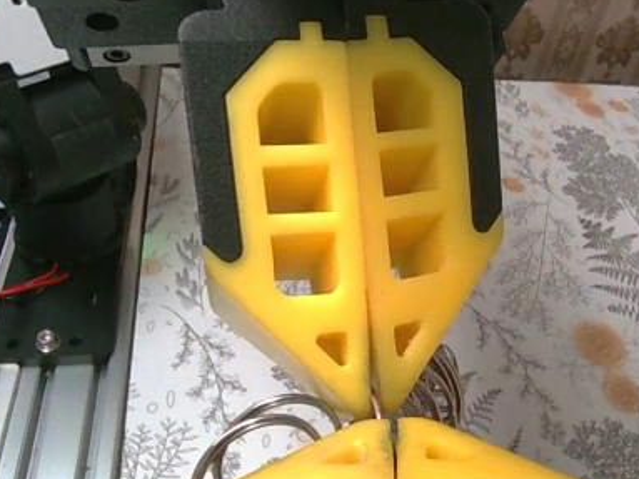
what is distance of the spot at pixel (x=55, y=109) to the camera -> 36.8 centimetres.
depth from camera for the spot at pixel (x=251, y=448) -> 38.6 centimetres.
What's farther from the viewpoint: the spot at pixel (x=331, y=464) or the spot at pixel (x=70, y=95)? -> The spot at pixel (x=70, y=95).
